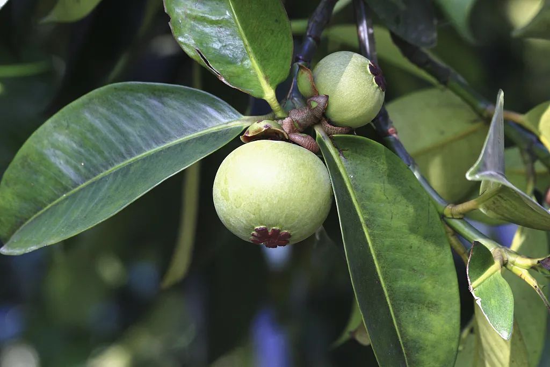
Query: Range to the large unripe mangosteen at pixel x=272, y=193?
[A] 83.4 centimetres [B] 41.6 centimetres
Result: [B] 41.6 centimetres
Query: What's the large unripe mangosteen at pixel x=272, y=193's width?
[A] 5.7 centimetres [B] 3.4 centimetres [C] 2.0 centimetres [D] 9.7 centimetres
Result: [A] 5.7 centimetres
